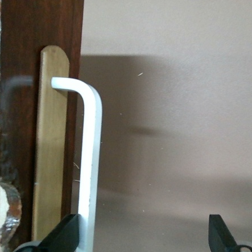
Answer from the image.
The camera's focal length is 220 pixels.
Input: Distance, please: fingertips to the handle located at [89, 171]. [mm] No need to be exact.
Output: That's about 58mm.
